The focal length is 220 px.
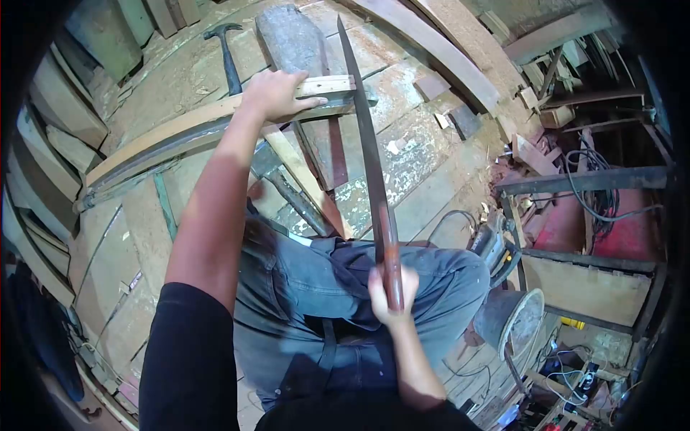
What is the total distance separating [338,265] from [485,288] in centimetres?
32.9

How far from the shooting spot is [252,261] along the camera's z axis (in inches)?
11.67

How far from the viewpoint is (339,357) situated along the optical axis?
0.350m

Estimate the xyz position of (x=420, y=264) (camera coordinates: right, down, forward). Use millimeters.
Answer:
(164, 93, 436)

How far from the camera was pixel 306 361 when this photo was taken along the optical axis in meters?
0.331

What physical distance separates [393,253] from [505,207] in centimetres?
61.6

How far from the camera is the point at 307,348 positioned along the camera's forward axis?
13.41 inches

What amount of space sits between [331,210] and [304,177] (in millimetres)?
99

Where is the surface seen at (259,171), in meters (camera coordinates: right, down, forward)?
(-0.185, -0.111, 0.465)

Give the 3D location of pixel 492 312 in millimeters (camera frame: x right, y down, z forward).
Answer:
(506, 309, 570)

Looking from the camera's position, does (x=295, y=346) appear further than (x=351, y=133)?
No

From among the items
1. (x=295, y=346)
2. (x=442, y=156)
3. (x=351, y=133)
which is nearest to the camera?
(x=295, y=346)

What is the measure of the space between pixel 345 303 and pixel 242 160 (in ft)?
1.073

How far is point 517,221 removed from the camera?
61.1 cm

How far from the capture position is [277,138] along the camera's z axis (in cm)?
46.5

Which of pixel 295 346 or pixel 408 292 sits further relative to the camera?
pixel 295 346

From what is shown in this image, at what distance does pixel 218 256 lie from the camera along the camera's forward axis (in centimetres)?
18.3

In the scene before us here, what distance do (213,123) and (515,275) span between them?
1.058 meters

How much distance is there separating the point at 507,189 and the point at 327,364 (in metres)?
0.724

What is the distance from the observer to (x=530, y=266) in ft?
1.973

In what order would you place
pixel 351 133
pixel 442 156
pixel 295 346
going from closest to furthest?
1. pixel 295 346
2. pixel 351 133
3. pixel 442 156

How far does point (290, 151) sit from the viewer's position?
478 millimetres
